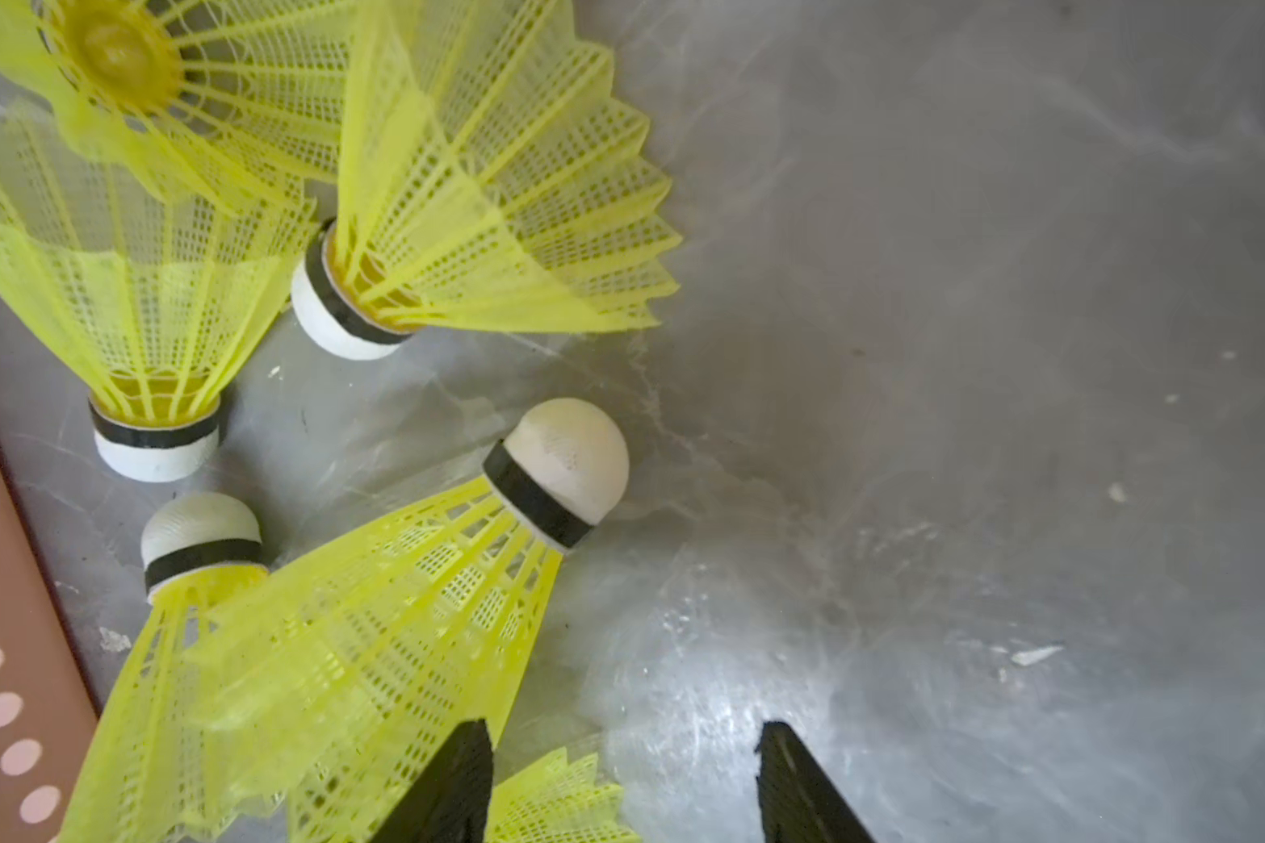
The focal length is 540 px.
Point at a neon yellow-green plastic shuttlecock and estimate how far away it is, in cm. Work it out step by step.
Pixel: (377, 645)
Edge pixels: (356, 530), (504, 721)
Span in pixels = √((504 - 356)² + (721 - 530)²) = 242 px
True span ≈ 4.9 cm
Depth = focal length × true span / span in pixels = 540 × 4.9 / 242 = 10.9 cm
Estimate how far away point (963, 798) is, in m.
0.11
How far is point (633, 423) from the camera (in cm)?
12.3
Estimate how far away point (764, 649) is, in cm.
12.1
